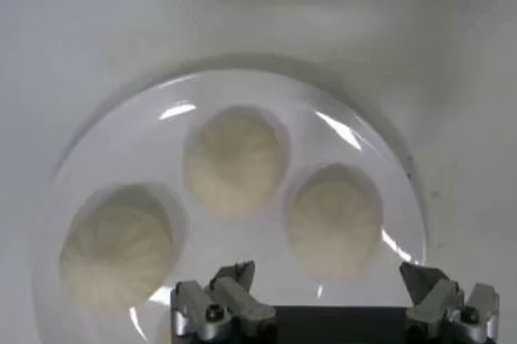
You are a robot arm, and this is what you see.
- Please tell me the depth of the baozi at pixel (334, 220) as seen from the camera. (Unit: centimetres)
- Maybe 34.1 centimetres.
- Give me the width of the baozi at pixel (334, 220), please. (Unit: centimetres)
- Around 9.0 centimetres across.
